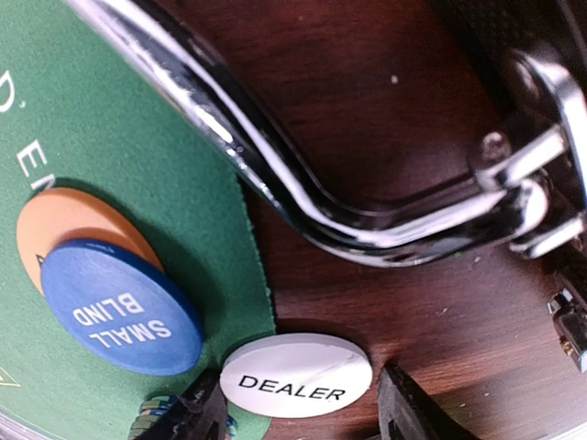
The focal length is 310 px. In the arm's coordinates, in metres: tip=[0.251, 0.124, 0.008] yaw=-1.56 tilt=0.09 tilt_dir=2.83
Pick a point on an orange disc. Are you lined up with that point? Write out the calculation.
Orange disc: pixel (69, 225)
Where the gripper would land: (302, 384)
Offset right in the picture ≈ -0.053 m
Offset up in the picture ≈ 0.064 m
Picture right, in the arm's axes = (cos(yaw), sin(yaw)) = (cos(-1.56), sin(-1.56)) = (0.011, -1.000)
Picture up, in the arm's axes = (-sin(yaw), cos(yaw)) = (1.000, 0.011)
Move = offset right × picture right + offset up × picture up = -0.053 × (0.011, -1.000) + 0.064 × (1.000, 0.011) = (0.063, 0.054) m
Target = tip + move = (0.251, 0.124) + (0.063, 0.054) = (0.314, 0.178) m
Length of the move = √(0.063² + 0.054²) = 0.083 m
Lined up (within 0.02 m)? 0.083 ≥ 0.02, so no
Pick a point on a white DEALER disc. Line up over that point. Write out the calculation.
White DEALER disc: pixel (295, 376)
Where the gripper would land: (302, 384)
Offset right in the picture ≈ -0.002 m
Offset up in the picture ≈ 0.012 m
Picture right, in the arm's axes = (cos(yaw), sin(yaw)) = (cos(-1.56), sin(-1.56)) = (0.011, -1.000)
Picture up, in the arm's axes = (-sin(yaw), cos(yaw)) = (1.000, 0.011)
Move = offset right × picture right + offset up × picture up = -0.002 × (0.011, -1.000) + 0.012 × (1.000, 0.011) = (0.012, 0.002) m
Target = tip + move = (0.251, 0.124) + (0.012, 0.002) = (0.263, 0.126) m
Length of the move = √(0.012² + 0.002²) = 0.012 m
Lined up before moving (within 0.02 m)? 0.012 < 0.02, so yes
